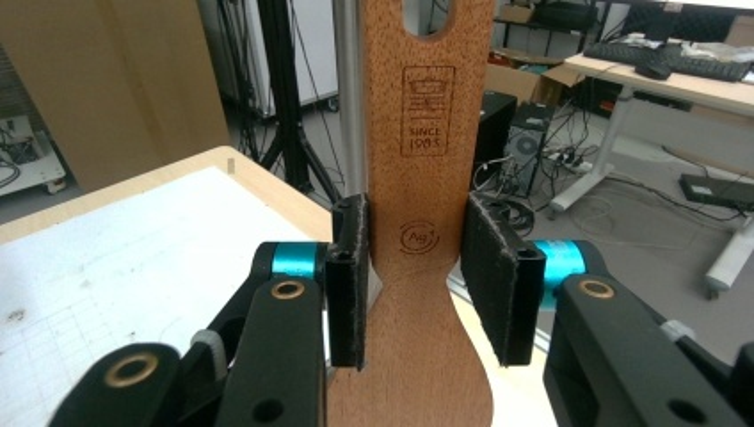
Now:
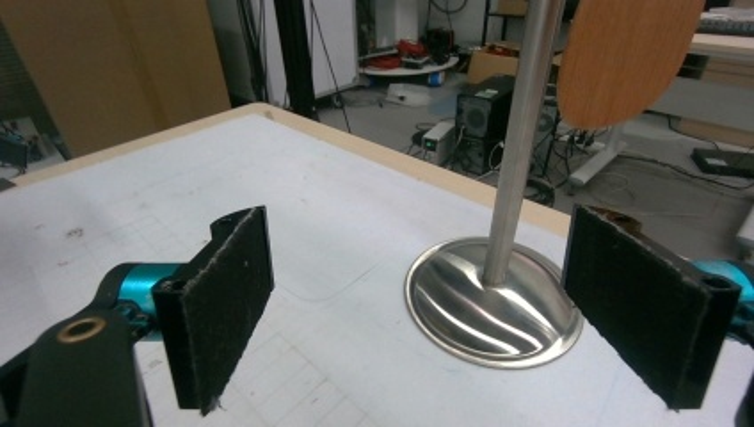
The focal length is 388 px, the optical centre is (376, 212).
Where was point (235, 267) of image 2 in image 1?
on the gripper
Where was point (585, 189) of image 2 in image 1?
[567, 214]
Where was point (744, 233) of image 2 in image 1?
[714, 272]
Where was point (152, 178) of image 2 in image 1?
[100, 248]
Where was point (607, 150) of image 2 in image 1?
[593, 173]
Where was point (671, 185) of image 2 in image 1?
[653, 213]
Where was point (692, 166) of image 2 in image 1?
[678, 193]
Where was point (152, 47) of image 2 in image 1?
[143, 55]
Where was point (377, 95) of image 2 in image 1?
hidden
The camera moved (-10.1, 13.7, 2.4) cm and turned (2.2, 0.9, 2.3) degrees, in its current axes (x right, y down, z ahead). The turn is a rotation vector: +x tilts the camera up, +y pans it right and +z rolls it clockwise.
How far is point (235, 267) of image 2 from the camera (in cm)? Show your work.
In image 1: it moves with the camera, so can't triangulate
Estimated depth ≈ 7.9 cm
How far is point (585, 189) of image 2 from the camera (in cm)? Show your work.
In image 1: (567, 214)
Lens distortion: small
Corrected for the turn = (567, 214) rotated by (-2.2, -0.9, -2.3) degrees = (560, 221)
Disparity in y = 221 - 189 = 32 px
Pixels from centre = 221 - 212 = 9 px
Depth = (focal length · move down - pixels from centre · move ahead) / disparity = (388 · 13.7 - 9 · 2.4) / 32 = (5315.6 - 21.6) / 32 = 5294 / 32 = 165.4 cm
